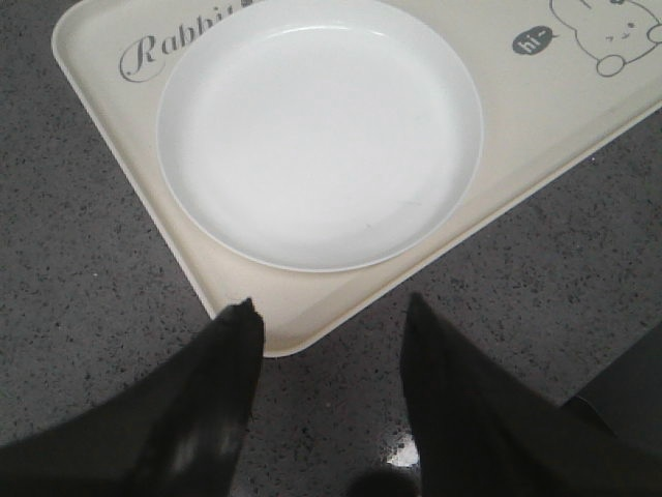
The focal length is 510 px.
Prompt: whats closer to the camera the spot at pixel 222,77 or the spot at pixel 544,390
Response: spot at pixel 544,390

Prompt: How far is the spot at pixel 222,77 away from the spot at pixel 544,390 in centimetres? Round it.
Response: 25

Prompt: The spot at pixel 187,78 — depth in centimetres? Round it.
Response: 31

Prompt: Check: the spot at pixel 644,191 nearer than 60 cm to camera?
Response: Yes

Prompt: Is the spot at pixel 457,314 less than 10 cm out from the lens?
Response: No

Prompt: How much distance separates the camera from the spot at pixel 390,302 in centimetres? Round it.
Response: 27

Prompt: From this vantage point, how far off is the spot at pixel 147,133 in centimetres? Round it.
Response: 31

